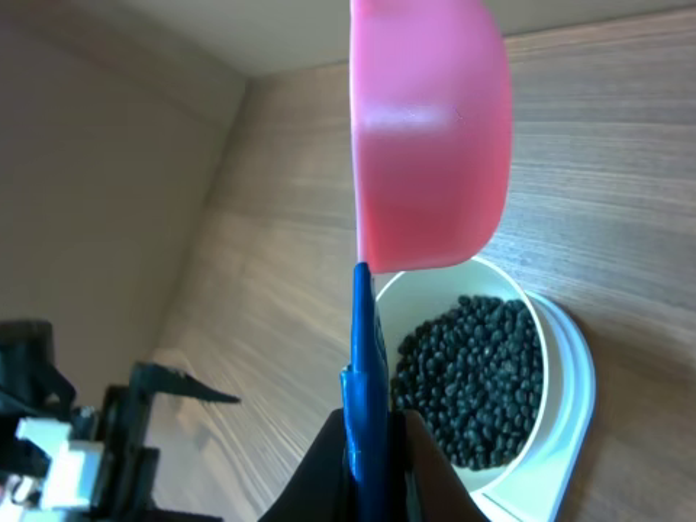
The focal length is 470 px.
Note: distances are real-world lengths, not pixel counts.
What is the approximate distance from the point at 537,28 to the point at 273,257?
46.6cm

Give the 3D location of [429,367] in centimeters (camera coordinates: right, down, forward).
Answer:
(6.7, 8.7, 37.9)

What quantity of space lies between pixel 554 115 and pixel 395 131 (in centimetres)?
37.3

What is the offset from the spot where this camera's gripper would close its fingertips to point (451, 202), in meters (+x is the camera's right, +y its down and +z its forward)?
(0.019, -0.049, 0.018)

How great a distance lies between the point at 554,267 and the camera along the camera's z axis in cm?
38.1

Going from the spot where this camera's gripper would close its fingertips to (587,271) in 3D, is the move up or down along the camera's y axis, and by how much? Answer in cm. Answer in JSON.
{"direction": "up", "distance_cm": 2.6}

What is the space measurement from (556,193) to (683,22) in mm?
161

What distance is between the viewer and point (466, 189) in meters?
0.112

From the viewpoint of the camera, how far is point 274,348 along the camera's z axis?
2.187 ft

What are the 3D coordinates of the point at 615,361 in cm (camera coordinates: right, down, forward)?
(19.4, 7.3, 32.8)

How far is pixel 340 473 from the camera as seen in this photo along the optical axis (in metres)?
0.068

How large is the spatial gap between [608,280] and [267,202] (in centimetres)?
56.3

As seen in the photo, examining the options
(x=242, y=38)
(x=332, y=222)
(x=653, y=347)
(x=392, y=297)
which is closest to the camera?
(x=653, y=347)

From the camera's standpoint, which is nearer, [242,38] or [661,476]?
[661,476]

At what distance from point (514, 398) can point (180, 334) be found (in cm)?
74.0

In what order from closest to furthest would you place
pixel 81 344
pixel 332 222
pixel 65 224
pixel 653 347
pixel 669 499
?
pixel 669 499 < pixel 653 347 < pixel 332 222 < pixel 65 224 < pixel 81 344

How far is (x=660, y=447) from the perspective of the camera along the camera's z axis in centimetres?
29.4

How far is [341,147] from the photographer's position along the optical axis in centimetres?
66.4

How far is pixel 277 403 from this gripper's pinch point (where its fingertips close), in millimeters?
565

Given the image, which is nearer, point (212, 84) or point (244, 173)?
point (244, 173)

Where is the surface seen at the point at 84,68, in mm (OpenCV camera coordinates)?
(-450, -330, 832)

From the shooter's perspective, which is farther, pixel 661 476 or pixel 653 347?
pixel 653 347

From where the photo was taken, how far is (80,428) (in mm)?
374

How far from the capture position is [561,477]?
31.6 cm

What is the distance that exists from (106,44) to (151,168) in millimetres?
222

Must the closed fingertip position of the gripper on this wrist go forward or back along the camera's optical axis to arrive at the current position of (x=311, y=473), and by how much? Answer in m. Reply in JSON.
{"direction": "back", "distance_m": 0.027}

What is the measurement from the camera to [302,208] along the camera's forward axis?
2.297 ft
